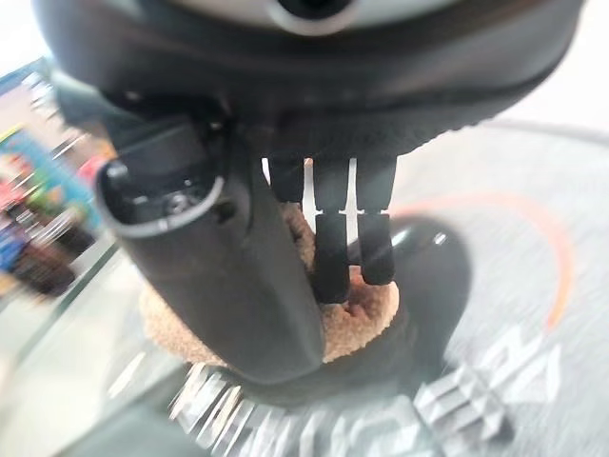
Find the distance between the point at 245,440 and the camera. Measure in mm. 144mm
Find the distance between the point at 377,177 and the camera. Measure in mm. 101mm
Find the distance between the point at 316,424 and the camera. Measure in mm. 132mm
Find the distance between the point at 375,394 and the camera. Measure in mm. 129mm
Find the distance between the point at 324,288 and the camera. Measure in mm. 102mm
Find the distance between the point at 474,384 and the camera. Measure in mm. 114mm
